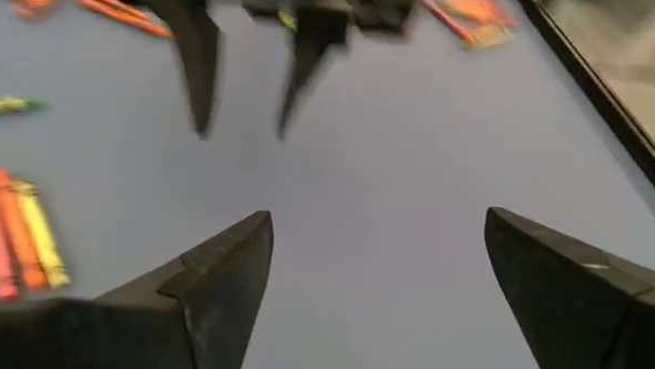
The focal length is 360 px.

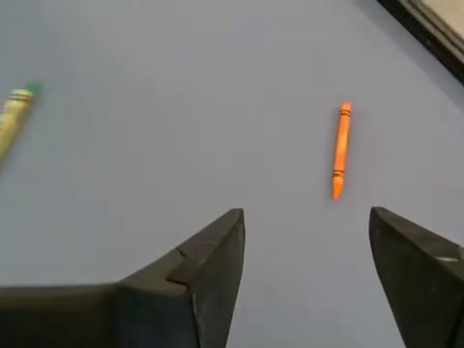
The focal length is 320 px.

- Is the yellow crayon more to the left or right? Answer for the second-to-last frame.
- left
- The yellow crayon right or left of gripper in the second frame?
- left
